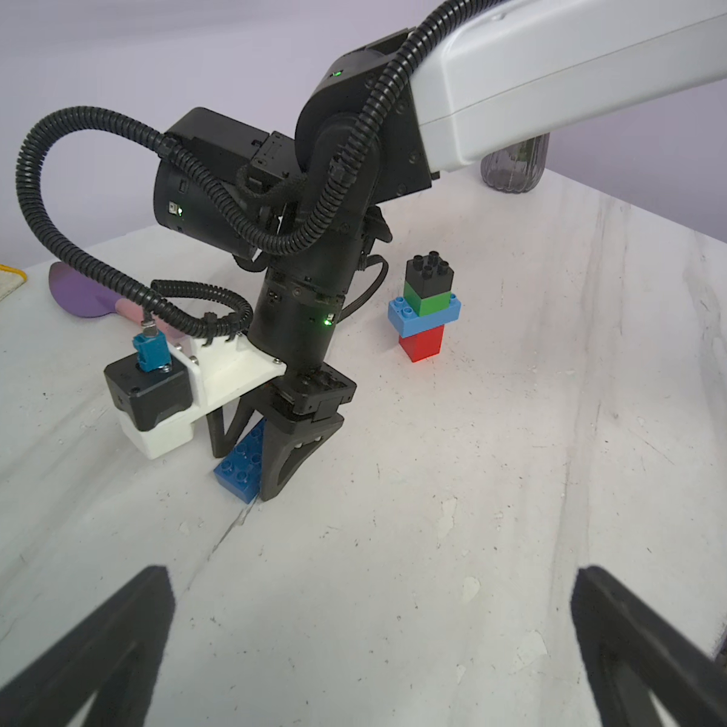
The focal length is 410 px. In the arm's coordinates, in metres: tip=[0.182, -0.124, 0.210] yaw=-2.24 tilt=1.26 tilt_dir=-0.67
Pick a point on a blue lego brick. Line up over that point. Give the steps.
Blue lego brick: at (409, 324)
Going straight down, the gripper lands at: (374, 716)
Offset right in the image ≈ 0.030 m
Offset up in the image ≈ 0.259 m
Image right, in the arm's axes = (cos(yaw), sin(yaw)) = (cos(-2.24), sin(-2.24)) = (-0.620, -0.784)
Image up, in the arm's axes = (-sin(yaw), cos(yaw)) = (0.784, -0.620)
Move = offset right × image right + offset up × image up = 0.030 × (-0.620, -0.784) + 0.259 × (0.784, -0.620) = (0.184, -0.184) m
Goal = tip + move = (0.182, -0.124) + (0.184, -0.184) = (0.366, -0.308) m
Length of the move = √(0.184² + (-0.184)²) = 0.260 m
Lined up before moving (within 0.02 m)? 0.260 ≥ 0.02, so no
